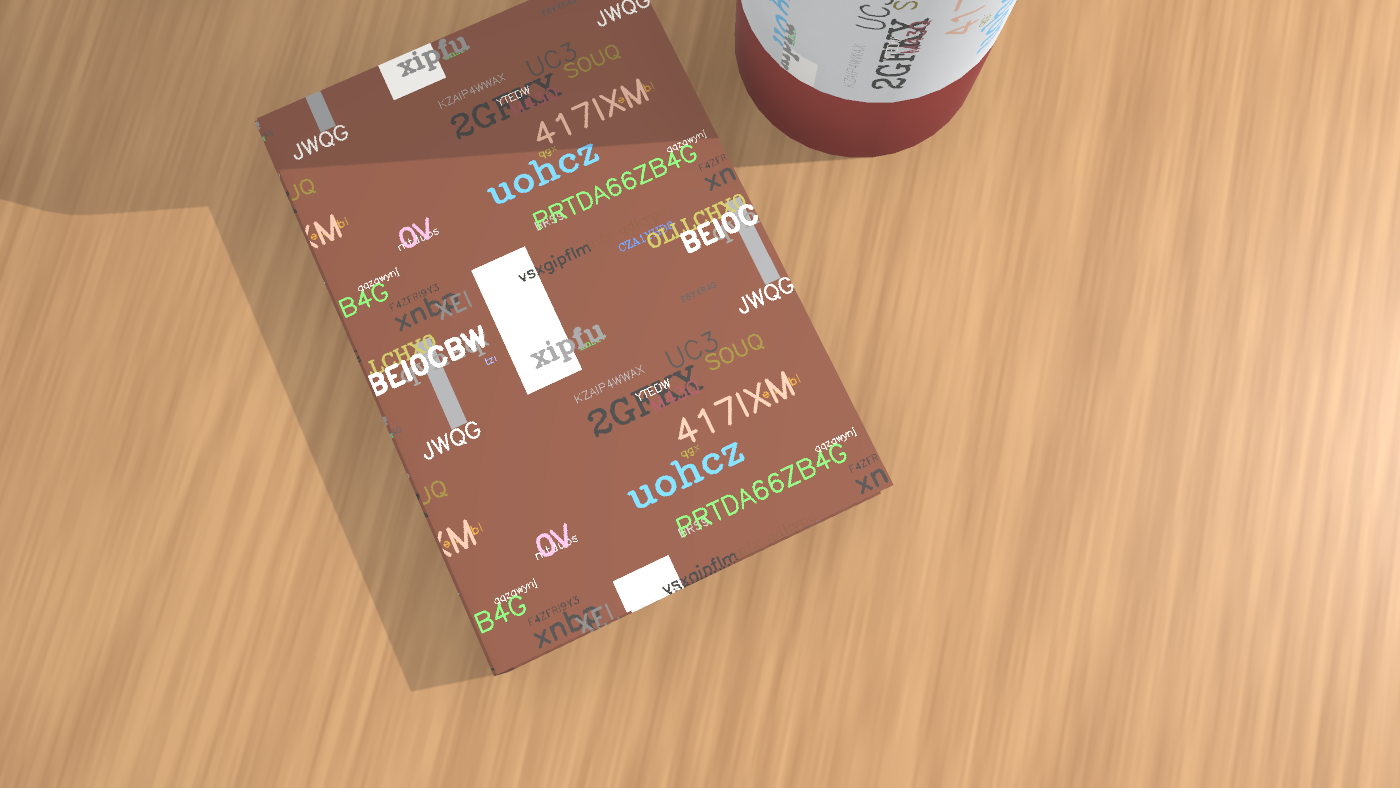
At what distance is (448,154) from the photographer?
0.340 metres

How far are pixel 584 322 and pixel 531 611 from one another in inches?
3.12

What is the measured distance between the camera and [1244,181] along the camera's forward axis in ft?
1.190

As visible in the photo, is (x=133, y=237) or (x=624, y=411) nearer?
(x=624, y=411)

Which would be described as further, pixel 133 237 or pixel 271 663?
pixel 133 237

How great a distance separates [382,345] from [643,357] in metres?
0.072

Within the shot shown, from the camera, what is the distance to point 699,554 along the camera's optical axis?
31.9cm

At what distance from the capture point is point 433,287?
13.11 inches

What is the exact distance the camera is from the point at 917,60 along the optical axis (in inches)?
11.88

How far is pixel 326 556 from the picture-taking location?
1.128 ft

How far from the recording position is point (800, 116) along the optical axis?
1.141ft

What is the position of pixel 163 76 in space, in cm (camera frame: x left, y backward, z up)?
(16.5, -37.1, 9.8)

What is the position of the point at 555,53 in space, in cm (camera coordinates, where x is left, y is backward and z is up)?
(4.2, -34.5, 9.8)

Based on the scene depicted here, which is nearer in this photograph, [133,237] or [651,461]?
[651,461]

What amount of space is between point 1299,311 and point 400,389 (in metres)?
0.262

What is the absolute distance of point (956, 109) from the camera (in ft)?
1.185

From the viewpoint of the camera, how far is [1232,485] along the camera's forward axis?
346 millimetres

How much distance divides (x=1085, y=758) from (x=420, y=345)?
216 mm

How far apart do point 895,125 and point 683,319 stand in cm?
8.3

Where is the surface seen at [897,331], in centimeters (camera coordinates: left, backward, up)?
(-5.8, -35.5, 1.8)

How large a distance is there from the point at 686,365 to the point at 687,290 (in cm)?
2.1
